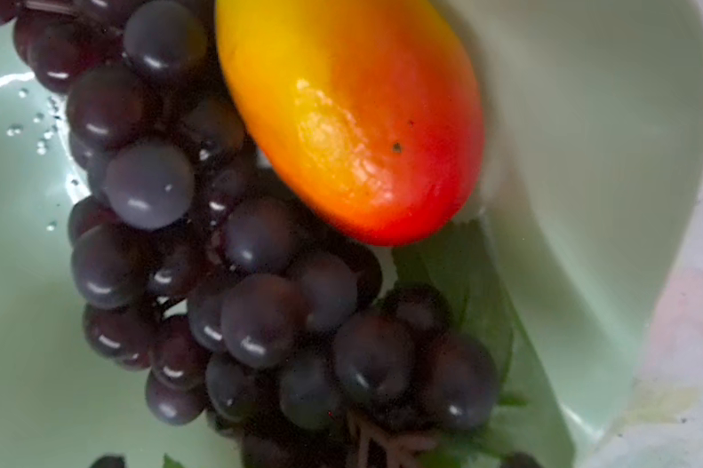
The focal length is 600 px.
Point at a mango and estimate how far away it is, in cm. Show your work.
Location: (347, 65)
Endpoints: (251, 134), (435, 5)
Size in the image = √((435 - 251)² + (134 - 5)²) = 225 px
True size ≈ 4.9 cm
Depth = focal length × true size / size in the image = 600 × 4.9 / 225 = 13.1 cm
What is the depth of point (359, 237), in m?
0.141
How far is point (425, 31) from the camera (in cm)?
12.8
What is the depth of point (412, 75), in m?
0.124
